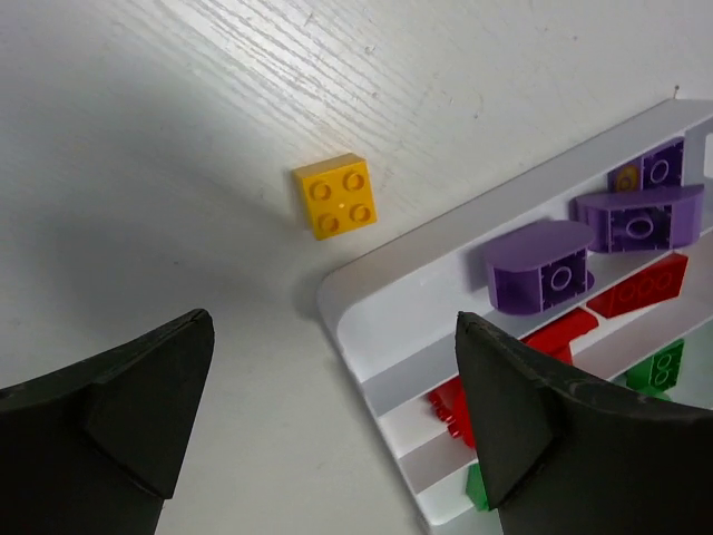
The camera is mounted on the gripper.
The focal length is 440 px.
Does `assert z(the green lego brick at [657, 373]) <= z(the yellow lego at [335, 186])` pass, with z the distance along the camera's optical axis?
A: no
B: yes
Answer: A
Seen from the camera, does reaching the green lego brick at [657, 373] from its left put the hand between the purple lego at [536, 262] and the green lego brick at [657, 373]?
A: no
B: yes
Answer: B
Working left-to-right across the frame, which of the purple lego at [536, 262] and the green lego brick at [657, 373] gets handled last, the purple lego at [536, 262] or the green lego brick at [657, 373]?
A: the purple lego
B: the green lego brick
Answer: B
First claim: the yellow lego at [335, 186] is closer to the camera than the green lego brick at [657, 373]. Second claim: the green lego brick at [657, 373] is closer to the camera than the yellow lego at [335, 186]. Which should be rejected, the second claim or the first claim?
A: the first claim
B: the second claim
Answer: B
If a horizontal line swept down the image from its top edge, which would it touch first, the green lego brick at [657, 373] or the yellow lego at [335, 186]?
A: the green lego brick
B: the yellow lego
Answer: B
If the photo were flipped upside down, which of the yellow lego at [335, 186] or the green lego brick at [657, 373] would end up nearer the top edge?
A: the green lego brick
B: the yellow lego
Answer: A
